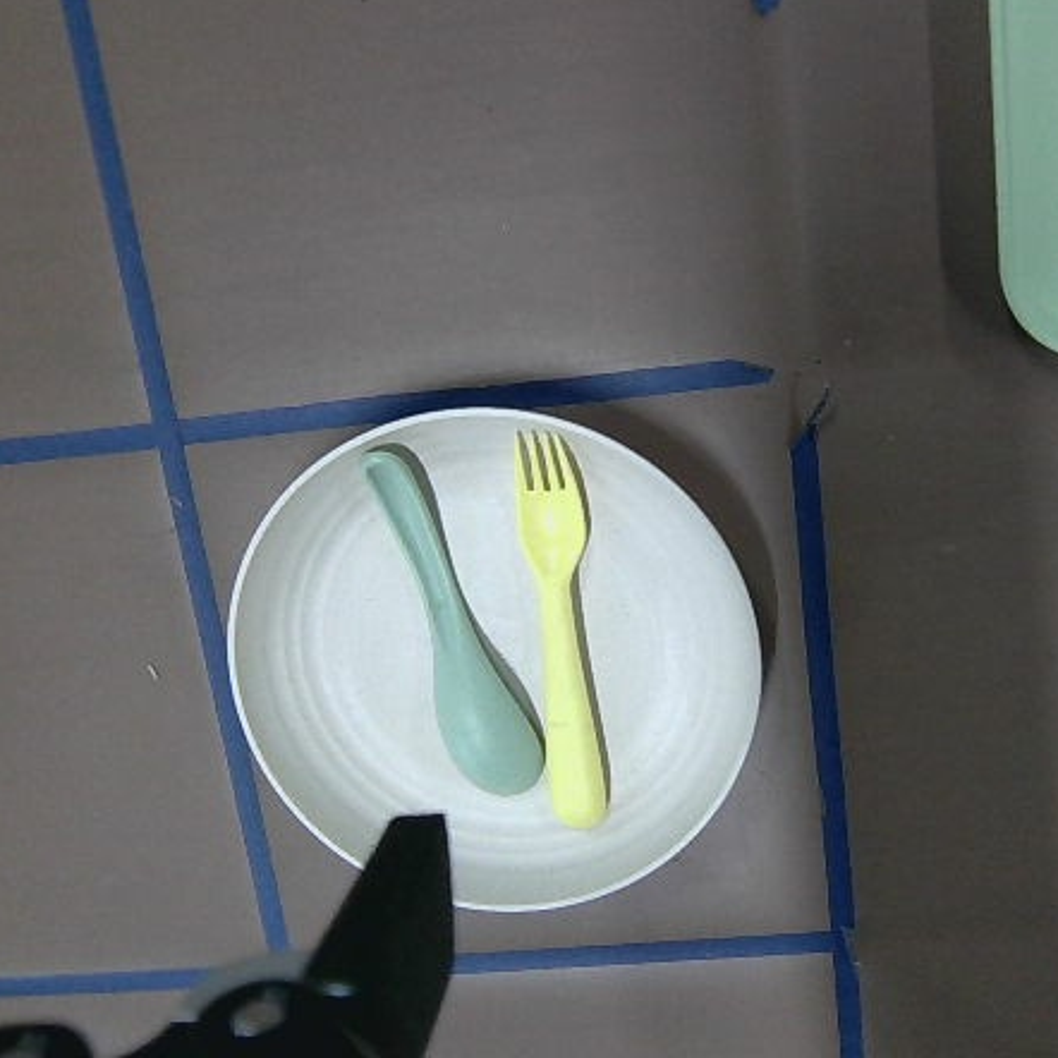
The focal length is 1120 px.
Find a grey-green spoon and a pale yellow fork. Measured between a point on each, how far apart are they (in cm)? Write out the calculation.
Grey-green spoon: at (458, 654), depth: about 43.6 cm
Pale yellow fork: at (561, 654), depth: about 43.1 cm
Gap across the image: about 4.1 cm
Depth gap = 43.6 - 43.1 = 0.5 cm
Distance = sqrt(gap across the image^2 + depth gap^2) = sqrt(4.1^2 + 0.5^2) = 4.1 cm
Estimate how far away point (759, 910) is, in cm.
46.7
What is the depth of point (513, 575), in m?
0.436
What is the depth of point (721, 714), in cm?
43.4
